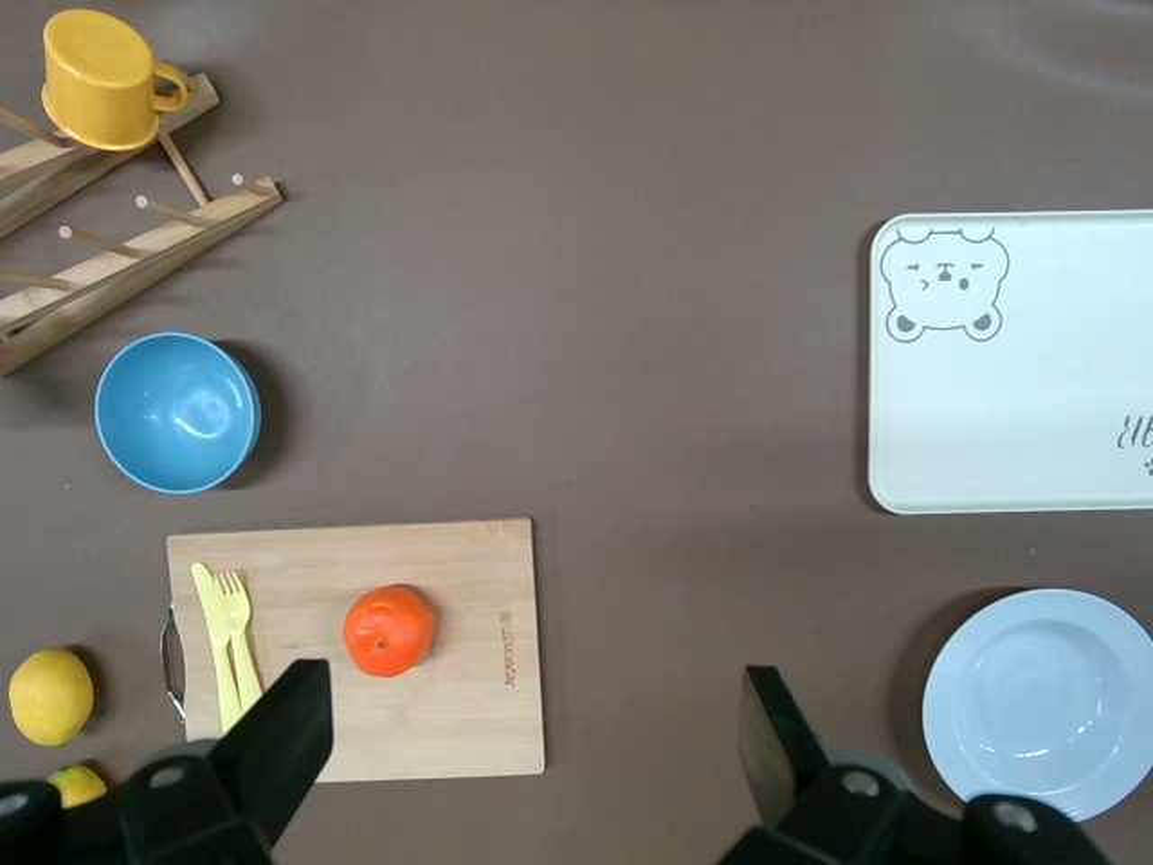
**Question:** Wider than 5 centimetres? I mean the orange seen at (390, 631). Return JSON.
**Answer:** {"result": true}

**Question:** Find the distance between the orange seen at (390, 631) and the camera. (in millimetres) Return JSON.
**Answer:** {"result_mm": 579}

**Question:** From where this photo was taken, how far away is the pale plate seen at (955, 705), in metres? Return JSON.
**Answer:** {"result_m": 0.633}

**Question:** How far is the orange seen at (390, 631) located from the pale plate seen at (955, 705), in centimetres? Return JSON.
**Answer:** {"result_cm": 51.1}

